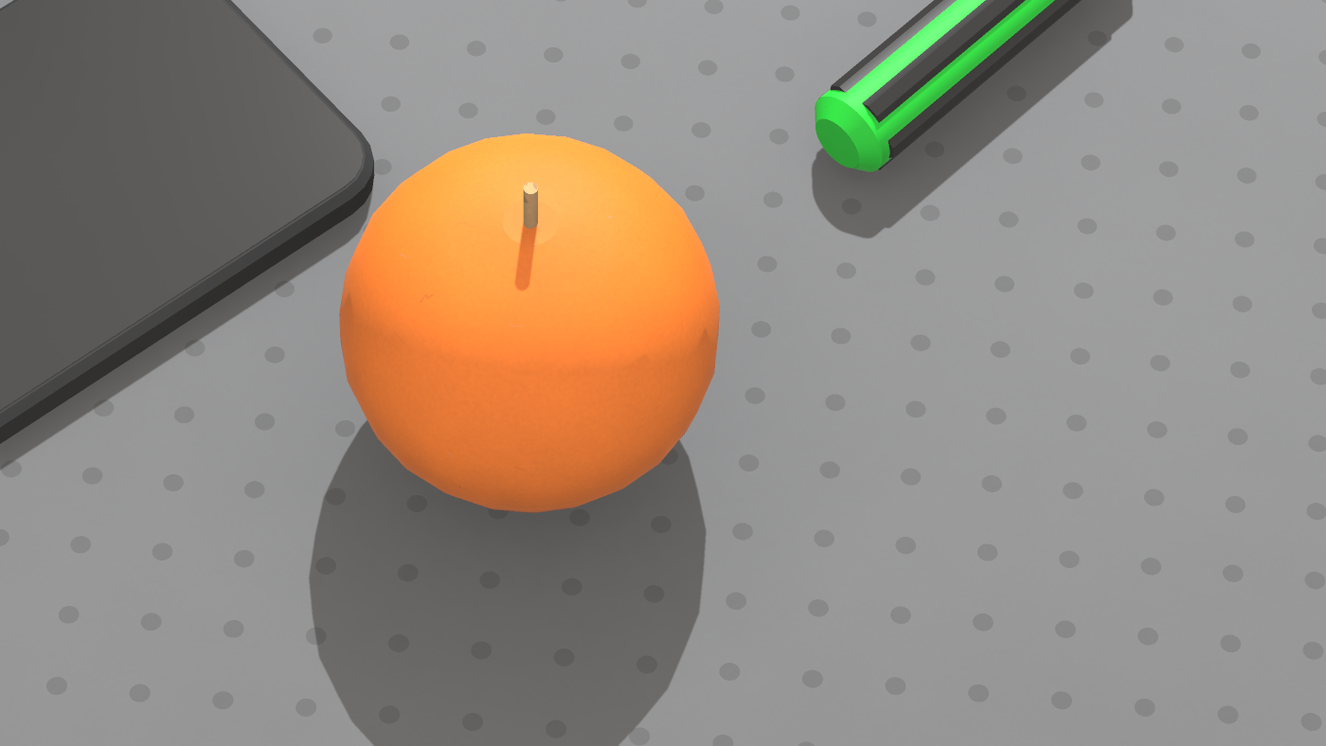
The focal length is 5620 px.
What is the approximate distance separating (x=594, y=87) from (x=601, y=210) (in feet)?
0.303

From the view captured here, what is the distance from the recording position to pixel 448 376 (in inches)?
37.61

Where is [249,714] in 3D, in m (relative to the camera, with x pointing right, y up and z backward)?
(-0.072, -0.059, -0.974)

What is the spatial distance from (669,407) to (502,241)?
0.041 metres

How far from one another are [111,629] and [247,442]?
0.045m

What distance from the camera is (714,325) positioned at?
977 millimetres

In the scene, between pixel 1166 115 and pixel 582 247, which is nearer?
pixel 582 247

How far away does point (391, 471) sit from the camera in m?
1.003

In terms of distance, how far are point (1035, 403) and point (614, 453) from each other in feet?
0.297

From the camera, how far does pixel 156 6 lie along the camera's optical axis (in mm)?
1049

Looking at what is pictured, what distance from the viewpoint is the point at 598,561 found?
993 millimetres

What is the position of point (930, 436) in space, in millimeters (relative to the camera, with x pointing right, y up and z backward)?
(48, -11, -1010)

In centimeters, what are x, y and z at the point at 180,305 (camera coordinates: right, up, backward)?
(-8.7, 1.2, -101.3)

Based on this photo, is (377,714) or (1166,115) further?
(1166,115)

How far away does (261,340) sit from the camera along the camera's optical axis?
3.339 feet

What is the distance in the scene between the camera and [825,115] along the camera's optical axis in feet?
3.385

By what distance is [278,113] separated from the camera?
103.6 centimetres

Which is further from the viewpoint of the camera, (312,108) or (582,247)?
(312,108)

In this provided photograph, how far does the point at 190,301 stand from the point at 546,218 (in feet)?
0.283

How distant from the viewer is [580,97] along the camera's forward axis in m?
1.050

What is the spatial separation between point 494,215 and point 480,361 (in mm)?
26
